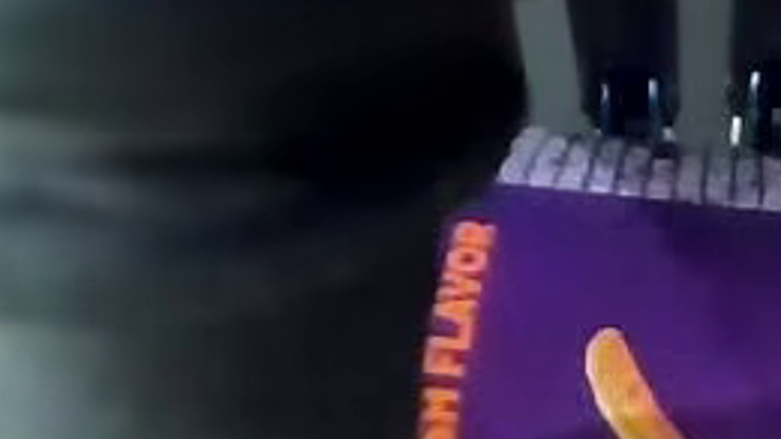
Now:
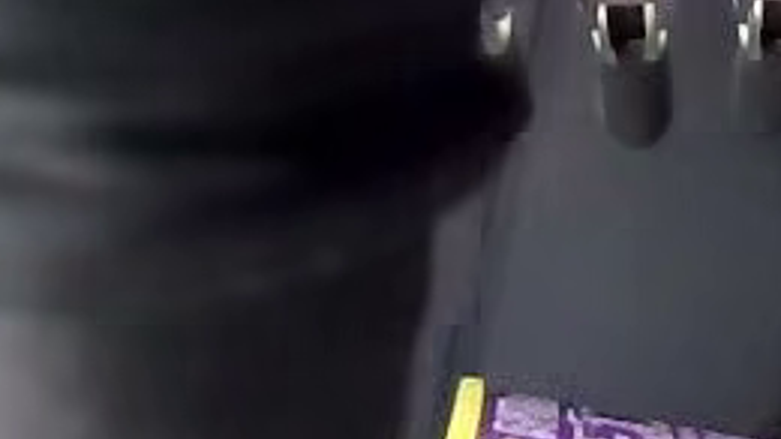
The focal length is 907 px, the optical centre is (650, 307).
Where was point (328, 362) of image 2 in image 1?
on the gripper
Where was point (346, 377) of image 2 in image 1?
on the gripper
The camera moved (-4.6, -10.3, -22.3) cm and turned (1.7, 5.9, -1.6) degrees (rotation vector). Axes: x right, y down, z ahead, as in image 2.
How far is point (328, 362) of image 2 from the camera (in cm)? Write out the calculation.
Match in image 1: it moves with the camera, so can't triangulate
Depth ≈ 6.0 cm
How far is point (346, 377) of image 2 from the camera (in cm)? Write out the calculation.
Match in image 1: it moves with the camera, so can't triangulate
Depth ≈ 6.2 cm
